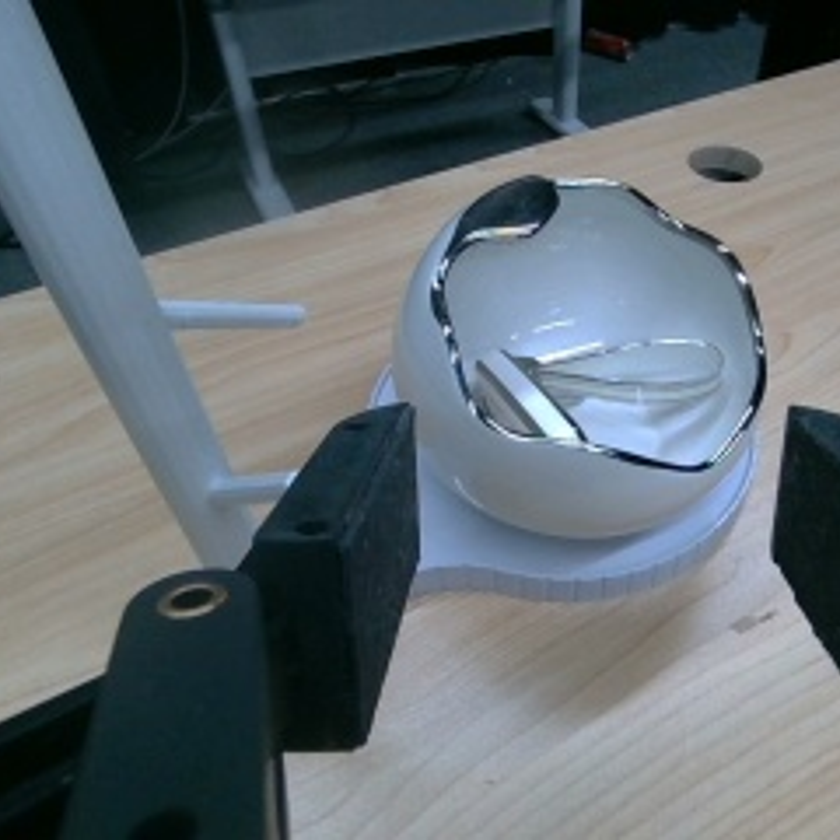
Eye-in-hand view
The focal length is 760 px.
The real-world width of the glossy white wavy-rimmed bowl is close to 121 mm.
